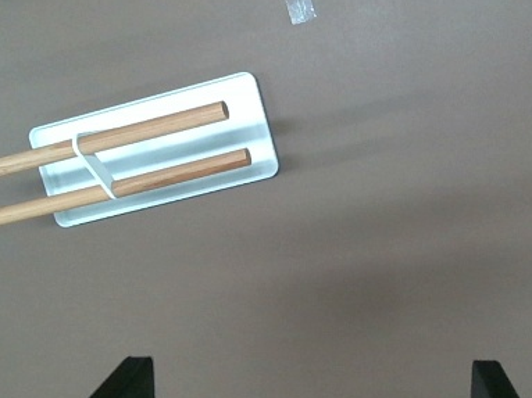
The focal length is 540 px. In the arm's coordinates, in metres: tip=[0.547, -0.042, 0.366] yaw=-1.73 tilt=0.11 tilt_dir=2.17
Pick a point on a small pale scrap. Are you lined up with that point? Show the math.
Small pale scrap: pixel (299, 4)
Spot straight below the gripper: (367, 169)
Error right in the image ≈ -0.062 m
Error up in the image ≈ 0.159 m
Image right, in the arm's axes = (cos(yaw), sin(yaw)) = (cos(-1.73), sin(-1.73)) = (-0.159, -0.987)
Image up, in the arm's axes = (-sin(yaw), cos(yaw)) = (0.987, -0.159)
Move = error right × image right + error up × image up = -0.062 × (-0.159, -0.987) + 0.159 × (0.987, -0.159) = (0.167, 0.036) m
New position = tip + move = (0.547, -0.042) + (0.167, 0.036) = (0.714, -0.006) m
Distance to move = √(0.167² + 0.036²) = 0.171 m
Lined up (within 0.02 m)? 0.171 ≥ 0.02, so no
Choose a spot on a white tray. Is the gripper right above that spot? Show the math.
White tray: pixel (247, 129)
Spot straight below the gripper: (367, 169)
Error right in the image ≈ -0.115 m
Error up in the image ≈ 0.041 m
Image right, in the arm's axes = (cos(yaw), sin(yaw)) = (cos(-1.73), sin(-1.73)) = (-0.159, -0.987)
Image up, in the arm's axes = (-sin(yaw), cos(yaw)) = (0.987, -0.159)
Move = error right × image right + error up × image up = -0.115 × (-0.159, -0.987) + 0.041 × (0.987, -0.159) = (0.059, 0.107) m
New position = tip + move = (0.547, -0.042) + (0.059, 0.107) = (0.606, 0.065) m
Distance to move = √(0.059² + 0.107²) = 0.122 m
Lined up (within 0.02 m)? 0.122 ≥ 0.02, so no
